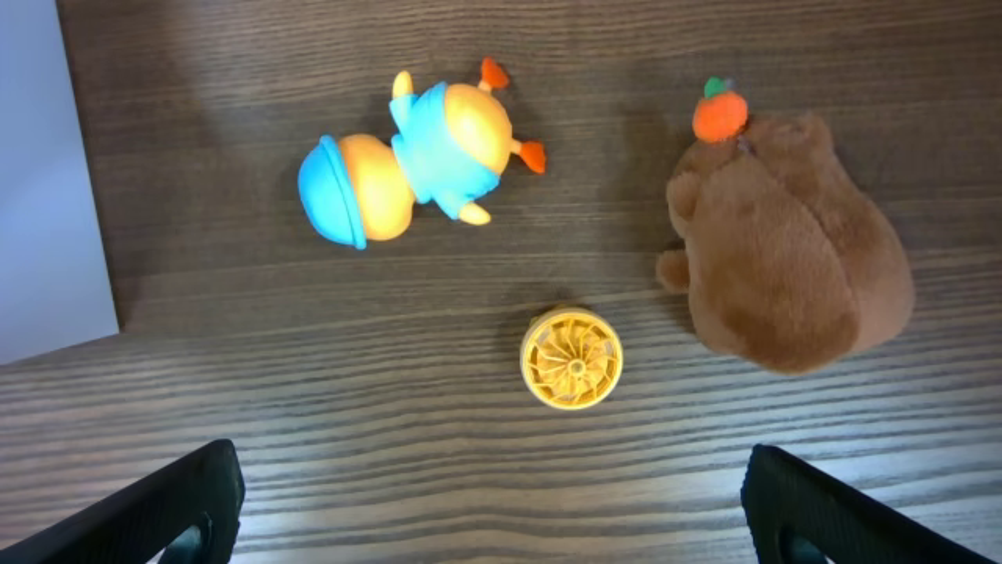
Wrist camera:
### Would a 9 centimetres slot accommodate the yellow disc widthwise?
yes

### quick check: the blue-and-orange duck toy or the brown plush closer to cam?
the brown plush

